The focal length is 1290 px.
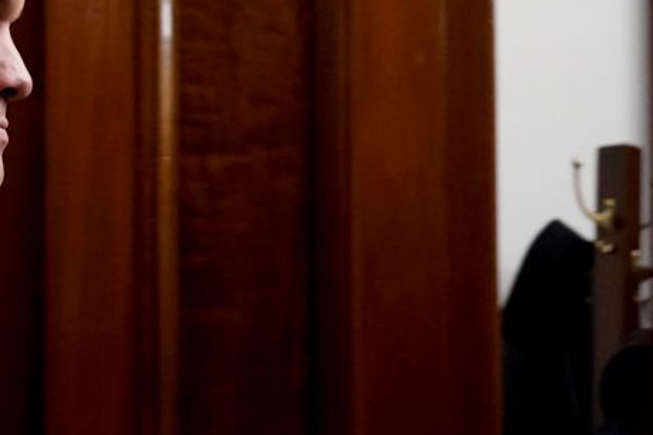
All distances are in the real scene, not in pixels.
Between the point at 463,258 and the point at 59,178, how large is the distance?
477 mm

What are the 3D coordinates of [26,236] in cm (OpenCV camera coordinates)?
(-36, 2, 152)

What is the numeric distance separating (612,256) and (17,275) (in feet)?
2.63

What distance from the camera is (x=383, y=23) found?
1.51 metres

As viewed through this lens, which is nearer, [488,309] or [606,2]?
[488,309]

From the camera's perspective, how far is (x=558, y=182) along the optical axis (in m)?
2.16

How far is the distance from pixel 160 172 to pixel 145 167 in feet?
0.06

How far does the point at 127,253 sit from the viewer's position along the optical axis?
1.48 m

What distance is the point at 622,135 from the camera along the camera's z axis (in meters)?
2.17

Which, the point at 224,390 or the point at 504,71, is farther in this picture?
the point at 504,71

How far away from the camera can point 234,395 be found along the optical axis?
59.8 inches

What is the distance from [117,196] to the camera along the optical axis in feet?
4.87

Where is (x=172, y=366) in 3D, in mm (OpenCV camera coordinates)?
(-177, 172, 1471)

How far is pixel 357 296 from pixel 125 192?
0.96 ft

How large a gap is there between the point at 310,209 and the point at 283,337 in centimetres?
16

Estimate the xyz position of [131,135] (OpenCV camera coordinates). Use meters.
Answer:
(-0.23, -0.10, 1.49)

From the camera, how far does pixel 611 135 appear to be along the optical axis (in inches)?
85.4

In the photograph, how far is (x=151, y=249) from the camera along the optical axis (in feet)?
4.81

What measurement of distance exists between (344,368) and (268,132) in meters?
0.30

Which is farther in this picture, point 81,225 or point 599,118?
point 599,118

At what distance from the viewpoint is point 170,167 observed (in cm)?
148
